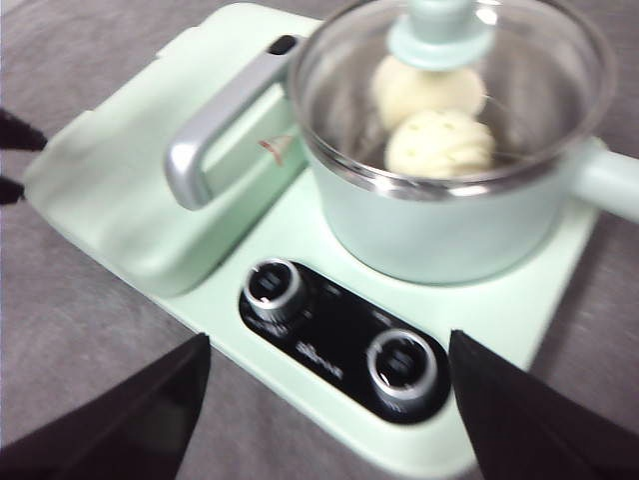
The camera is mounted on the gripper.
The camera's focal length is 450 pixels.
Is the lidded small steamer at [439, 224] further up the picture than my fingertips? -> yes
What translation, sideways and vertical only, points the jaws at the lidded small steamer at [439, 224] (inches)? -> right 2, then up 0
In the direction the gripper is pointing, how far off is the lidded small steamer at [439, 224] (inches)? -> 4
